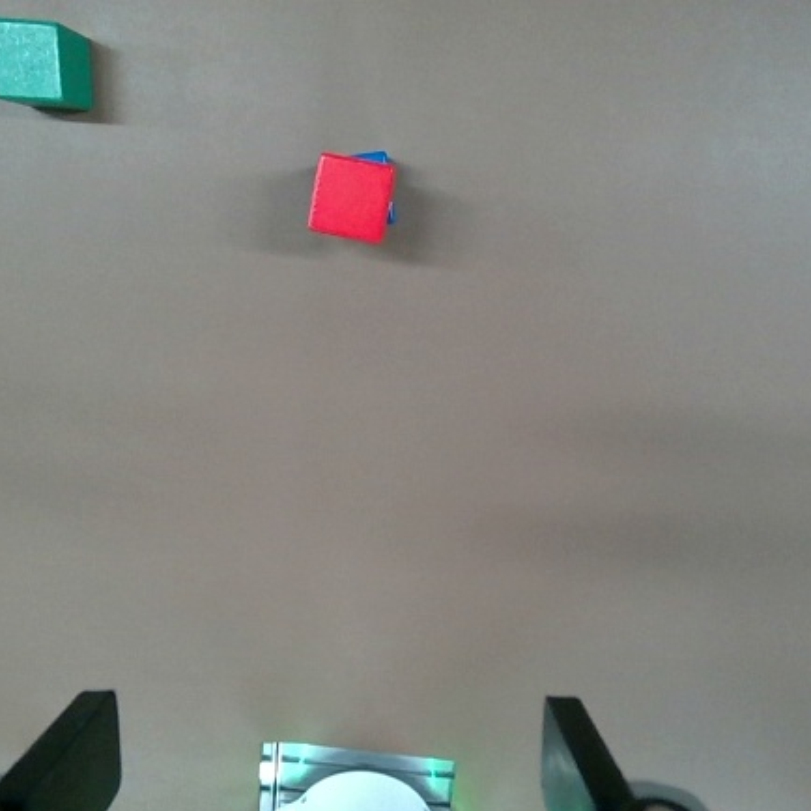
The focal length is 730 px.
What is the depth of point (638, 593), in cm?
65.8
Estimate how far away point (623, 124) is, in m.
0.54
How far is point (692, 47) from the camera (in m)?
0.52
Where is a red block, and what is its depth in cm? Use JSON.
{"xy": [354, 187], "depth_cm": 46.5}
